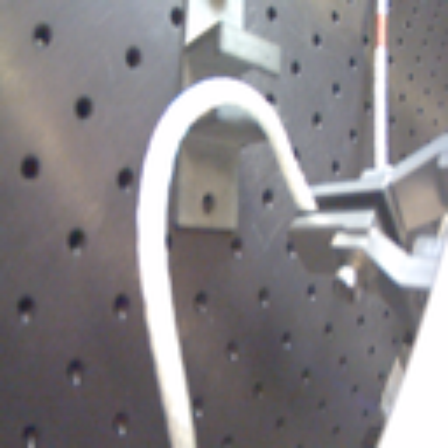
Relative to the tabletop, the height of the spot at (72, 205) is 0.000 m.
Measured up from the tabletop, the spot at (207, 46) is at 0.016 m.
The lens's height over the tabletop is 0.121 m.
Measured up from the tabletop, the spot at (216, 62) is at 0.018 m.
